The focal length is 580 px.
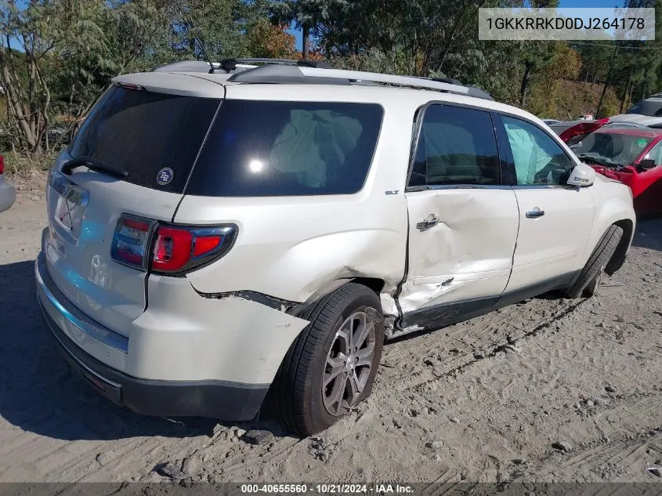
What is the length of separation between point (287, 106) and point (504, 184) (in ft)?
5.95

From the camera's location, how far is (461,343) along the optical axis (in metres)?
4.27

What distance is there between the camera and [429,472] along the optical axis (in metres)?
2.80

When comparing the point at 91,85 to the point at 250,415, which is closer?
the point at 250,415

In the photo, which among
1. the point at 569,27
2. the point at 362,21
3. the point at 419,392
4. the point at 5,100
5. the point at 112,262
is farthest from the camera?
the point at 569,27

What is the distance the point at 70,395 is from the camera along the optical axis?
329 cm

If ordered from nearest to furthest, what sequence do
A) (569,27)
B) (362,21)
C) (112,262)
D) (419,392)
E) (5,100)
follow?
(112,262) < (419,392) < (5,100) < (362,21) < (569,27)

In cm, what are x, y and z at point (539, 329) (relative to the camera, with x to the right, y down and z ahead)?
(166, 65, 459)

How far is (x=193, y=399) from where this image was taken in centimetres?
258

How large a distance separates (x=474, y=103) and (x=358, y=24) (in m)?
18.4

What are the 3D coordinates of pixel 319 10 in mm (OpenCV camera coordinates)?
(-432, -8722, 21203)

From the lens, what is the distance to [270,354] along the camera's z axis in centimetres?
262

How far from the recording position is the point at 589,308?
5.13m

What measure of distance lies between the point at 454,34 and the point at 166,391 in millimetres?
20092

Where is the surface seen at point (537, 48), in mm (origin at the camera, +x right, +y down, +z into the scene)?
(10753, -10345, 30000)

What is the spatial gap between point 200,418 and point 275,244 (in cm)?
121

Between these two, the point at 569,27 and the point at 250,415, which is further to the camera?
the point at 569,27

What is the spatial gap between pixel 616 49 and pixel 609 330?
41039mm

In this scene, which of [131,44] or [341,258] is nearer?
[341,258]

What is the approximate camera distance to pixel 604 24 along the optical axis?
26.1 meters

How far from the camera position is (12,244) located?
5.88 meters

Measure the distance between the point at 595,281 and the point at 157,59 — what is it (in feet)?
36.5

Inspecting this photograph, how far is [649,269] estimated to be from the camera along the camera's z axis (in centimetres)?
643
